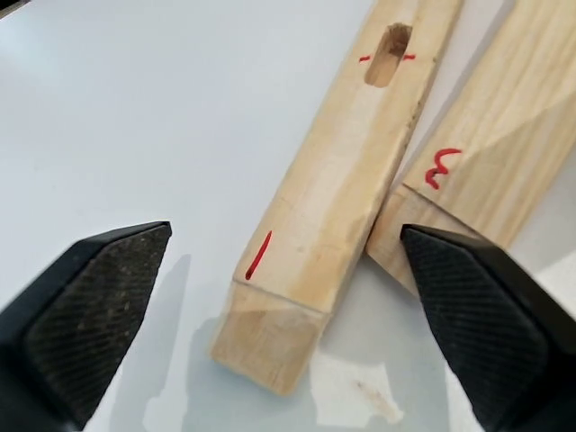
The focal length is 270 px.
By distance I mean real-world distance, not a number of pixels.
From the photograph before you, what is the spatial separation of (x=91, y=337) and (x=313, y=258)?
62 millimetres

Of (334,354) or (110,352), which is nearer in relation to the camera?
(110,352)

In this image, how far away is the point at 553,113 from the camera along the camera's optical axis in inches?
3.50

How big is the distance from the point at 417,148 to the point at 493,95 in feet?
0.097

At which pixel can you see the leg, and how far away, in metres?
(342, 180), 0.100 metres

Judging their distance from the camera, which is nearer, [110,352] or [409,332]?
[110,352]

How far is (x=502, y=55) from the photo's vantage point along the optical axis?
99 mm

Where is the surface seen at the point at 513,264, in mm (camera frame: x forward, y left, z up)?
(63, -52, -9)

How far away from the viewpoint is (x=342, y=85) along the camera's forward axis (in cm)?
11.5

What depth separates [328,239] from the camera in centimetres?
9.2

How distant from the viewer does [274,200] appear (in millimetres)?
103

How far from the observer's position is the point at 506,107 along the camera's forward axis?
0.094 m

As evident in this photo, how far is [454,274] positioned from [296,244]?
47 millimetres

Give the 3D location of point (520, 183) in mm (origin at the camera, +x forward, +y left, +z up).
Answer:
(89, -76, 13)

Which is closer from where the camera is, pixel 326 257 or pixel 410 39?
pixel 326 257

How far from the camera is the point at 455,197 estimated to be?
94mm

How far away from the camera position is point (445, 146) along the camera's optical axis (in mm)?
99
